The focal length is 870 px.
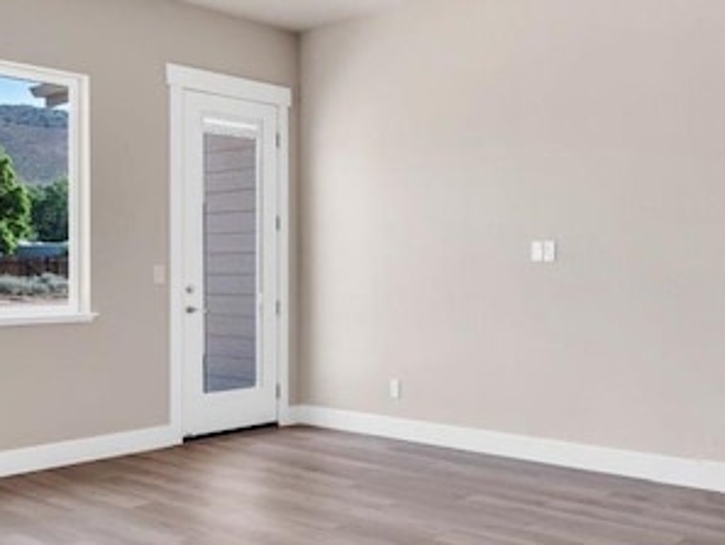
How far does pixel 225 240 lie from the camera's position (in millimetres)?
6687

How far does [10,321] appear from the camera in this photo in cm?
559

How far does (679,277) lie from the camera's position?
4738 mm

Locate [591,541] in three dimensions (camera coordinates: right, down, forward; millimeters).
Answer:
(1050, 1229, 3855)

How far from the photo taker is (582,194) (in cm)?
521

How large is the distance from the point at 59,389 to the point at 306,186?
7.70 feet

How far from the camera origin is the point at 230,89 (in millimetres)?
6643

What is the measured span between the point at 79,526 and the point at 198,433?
2.06 meters

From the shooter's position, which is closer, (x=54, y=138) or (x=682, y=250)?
(x=682, y=250)

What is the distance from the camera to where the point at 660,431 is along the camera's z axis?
4.83 m

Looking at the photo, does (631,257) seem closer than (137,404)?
Yes

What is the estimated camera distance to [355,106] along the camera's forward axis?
6.64 meters

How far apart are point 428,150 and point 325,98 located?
1.15 m

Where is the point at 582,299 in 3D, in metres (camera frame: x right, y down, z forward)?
(1.36, 0.17, 5.21)

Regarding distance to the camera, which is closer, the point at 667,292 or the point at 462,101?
the point at 667,292

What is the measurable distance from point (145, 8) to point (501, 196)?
8.94ft

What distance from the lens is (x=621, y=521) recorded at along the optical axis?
162 inches

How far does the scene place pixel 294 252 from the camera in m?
7.05

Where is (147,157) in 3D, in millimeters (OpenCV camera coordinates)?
(-1412, -775, 6202)

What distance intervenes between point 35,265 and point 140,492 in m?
1.65

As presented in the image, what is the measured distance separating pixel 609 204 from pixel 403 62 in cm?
201
